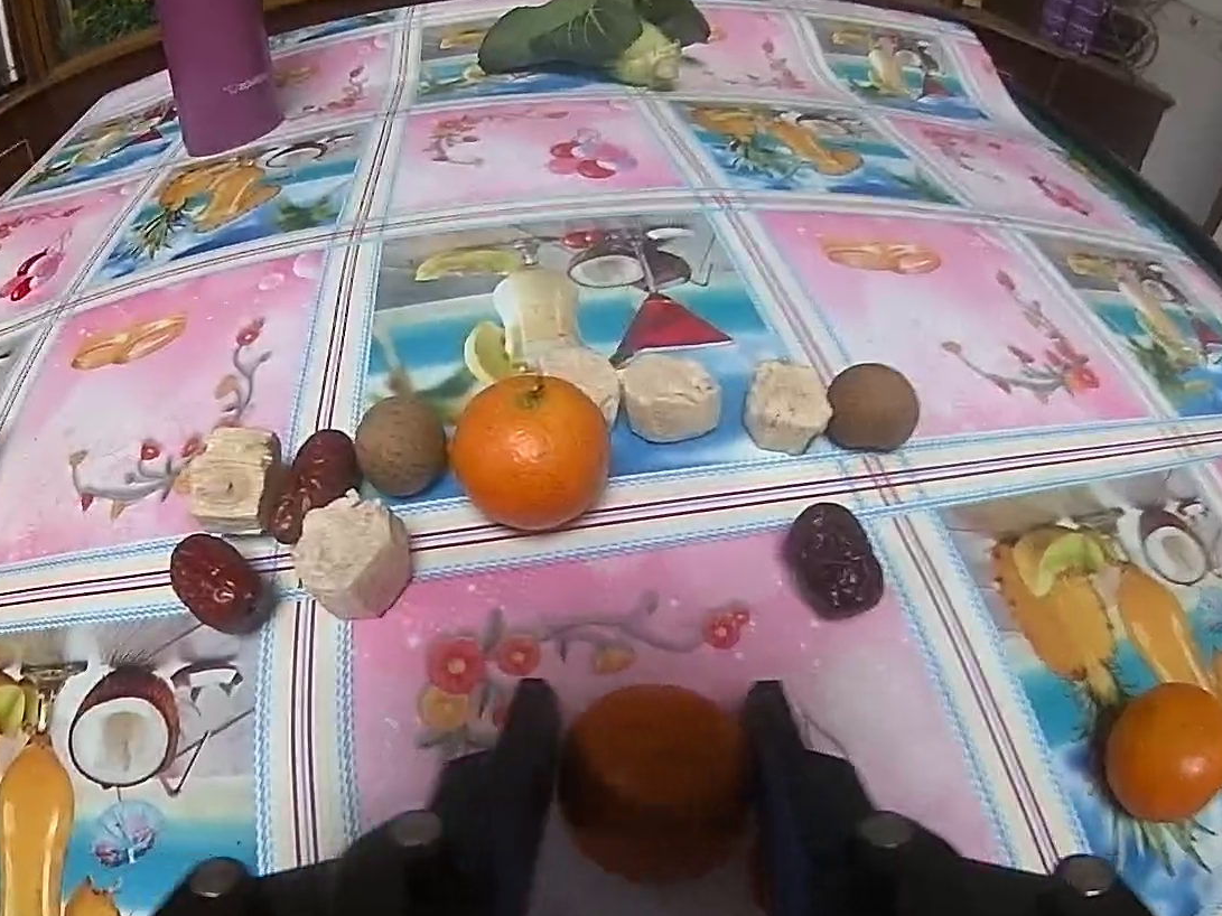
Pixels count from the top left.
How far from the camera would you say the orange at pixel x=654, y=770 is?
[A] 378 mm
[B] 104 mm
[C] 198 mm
[B] 104 mm

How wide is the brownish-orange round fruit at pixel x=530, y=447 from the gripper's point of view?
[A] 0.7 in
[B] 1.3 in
[B] 1.3 in

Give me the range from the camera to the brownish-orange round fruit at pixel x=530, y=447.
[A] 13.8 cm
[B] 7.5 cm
[A] 13.8 cm

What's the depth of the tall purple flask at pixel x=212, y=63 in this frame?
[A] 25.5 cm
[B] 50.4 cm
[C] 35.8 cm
[A] 25.5 cm

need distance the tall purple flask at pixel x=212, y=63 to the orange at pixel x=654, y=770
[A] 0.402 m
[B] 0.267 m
[A] 0.402 m

